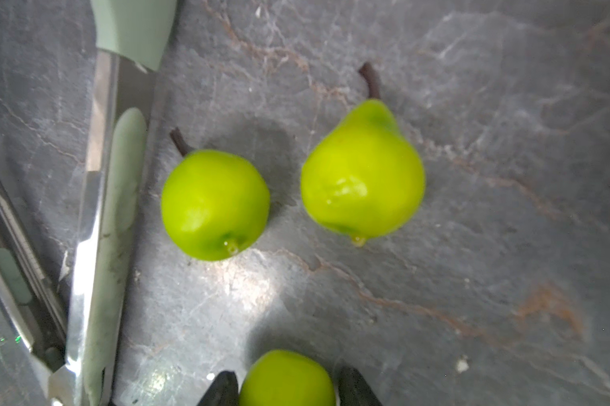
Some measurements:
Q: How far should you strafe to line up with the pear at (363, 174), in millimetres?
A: 16 millimetres right to line up with the pear at (363, 174).
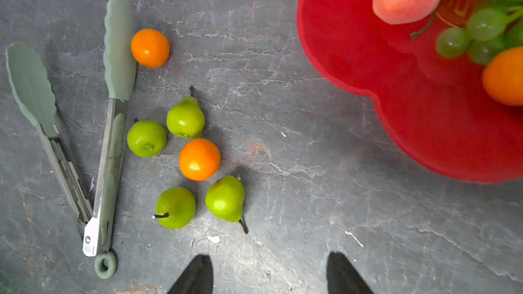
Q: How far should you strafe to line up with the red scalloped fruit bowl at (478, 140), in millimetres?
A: 117 millimetres right to line up with the red scalloped fruit bowl at (478, 140).
